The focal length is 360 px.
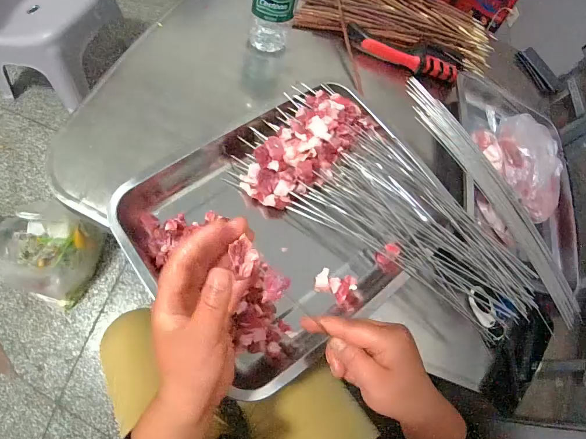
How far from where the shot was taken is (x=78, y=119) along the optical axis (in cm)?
42.8

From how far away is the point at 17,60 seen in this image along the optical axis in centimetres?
81.8

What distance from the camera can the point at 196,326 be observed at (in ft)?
0.701

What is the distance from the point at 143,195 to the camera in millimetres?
395

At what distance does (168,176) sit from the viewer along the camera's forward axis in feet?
1.351

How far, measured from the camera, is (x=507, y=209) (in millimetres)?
442

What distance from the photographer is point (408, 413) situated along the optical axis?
0.241 metres

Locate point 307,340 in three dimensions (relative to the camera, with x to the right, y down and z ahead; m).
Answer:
(0.018, 0.129, 0.368)

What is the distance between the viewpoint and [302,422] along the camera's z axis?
0.384 metres

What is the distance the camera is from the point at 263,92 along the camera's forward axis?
1.872 ft

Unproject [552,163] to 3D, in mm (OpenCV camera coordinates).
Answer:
(398, -87, 432)
